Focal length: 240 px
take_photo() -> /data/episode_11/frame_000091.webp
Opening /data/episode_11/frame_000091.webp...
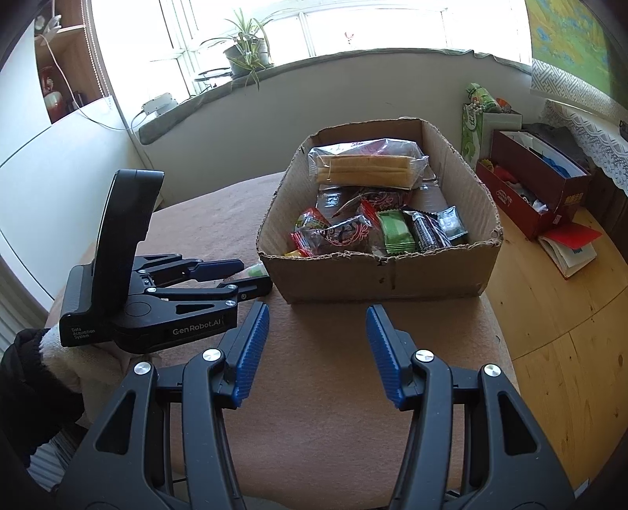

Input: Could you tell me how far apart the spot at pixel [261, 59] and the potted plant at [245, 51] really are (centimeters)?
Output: 13.5
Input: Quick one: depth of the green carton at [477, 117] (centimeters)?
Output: 54.3
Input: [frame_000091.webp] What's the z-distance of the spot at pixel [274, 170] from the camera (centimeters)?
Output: 78.4
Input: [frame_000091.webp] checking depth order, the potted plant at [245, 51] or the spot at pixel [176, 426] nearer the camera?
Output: spot at pixel [176, 426]
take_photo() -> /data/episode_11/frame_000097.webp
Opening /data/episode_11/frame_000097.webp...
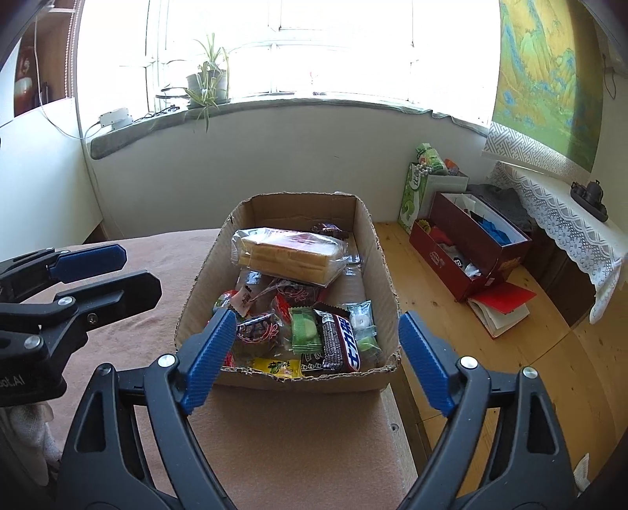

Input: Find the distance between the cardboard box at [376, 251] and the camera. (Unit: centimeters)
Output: 24.6
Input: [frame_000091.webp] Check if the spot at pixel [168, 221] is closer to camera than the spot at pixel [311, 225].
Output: Nope.
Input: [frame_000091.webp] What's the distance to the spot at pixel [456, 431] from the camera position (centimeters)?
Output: 9.7
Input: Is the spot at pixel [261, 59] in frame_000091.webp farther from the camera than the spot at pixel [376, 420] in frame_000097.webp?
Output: Yep.
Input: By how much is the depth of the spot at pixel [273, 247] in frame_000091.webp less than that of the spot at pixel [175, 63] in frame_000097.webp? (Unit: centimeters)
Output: 76.3
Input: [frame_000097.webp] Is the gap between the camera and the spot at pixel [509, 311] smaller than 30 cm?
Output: Nope.
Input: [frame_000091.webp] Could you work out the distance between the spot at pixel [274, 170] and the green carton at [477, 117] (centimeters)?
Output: 69.6
